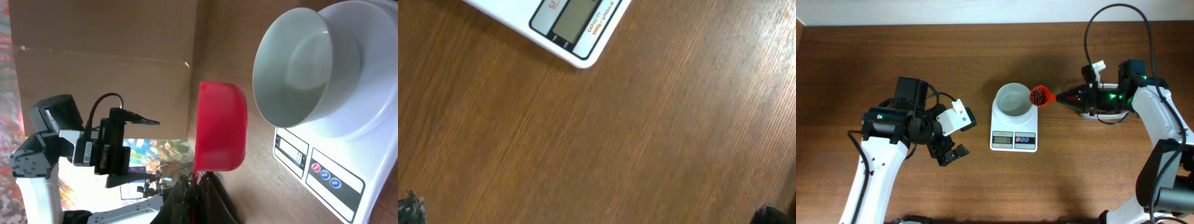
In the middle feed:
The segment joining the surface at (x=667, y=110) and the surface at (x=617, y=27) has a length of 3.4 inches.
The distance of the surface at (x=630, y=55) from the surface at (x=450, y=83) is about 6.1 inches.
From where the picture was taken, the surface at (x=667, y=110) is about 12.1 inches away.
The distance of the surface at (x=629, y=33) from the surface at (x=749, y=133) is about 5.5 inches.
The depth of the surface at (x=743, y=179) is 12.3 inches.
